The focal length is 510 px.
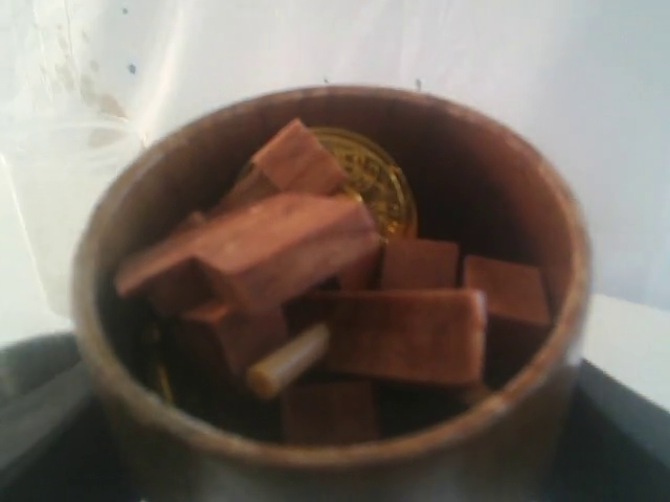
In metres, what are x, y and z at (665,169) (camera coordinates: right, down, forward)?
(0.276, -0.049, 0.434)

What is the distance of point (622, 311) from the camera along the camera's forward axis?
465mm

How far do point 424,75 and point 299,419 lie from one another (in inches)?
17.90

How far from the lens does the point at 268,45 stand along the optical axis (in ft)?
1.762

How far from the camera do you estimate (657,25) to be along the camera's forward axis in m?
0.400

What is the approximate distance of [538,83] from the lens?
449mm

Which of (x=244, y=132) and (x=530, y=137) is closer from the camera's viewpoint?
(x=244, y=132)

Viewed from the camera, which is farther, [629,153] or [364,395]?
[629,153]

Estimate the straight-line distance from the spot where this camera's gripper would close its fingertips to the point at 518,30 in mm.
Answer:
409

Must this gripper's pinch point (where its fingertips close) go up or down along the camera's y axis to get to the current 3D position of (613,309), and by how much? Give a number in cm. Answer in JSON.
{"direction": "down", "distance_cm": 3.8}

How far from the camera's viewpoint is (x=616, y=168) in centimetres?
44.9

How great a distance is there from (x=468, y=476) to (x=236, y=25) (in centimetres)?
55.1

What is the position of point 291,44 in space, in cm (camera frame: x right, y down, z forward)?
(-4.3, -18.8, 52.7)

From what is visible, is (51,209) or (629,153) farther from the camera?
(629,153)

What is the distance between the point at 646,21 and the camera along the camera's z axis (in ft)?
1.319

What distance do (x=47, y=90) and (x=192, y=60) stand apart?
9.78 inches

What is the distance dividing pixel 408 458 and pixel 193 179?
63mm

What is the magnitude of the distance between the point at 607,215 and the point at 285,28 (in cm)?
35.5

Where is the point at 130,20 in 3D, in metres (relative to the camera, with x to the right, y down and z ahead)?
(-0.231, -0.237, 0.592)

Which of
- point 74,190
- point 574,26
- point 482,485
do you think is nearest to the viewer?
point 482,485

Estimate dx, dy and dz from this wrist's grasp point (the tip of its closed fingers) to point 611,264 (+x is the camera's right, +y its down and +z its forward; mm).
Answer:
(255, -1, 361)

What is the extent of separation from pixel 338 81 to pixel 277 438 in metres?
0.486

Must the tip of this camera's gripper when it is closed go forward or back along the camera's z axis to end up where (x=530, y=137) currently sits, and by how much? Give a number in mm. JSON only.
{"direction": "forward", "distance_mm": 349}

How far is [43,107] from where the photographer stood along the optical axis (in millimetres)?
709

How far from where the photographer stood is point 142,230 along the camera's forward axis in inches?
3.53

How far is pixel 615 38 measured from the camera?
1.360 feet

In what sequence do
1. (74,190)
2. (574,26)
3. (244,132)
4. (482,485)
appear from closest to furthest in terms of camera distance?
(482,485)
(244,132)
(74,190)
(574,26)
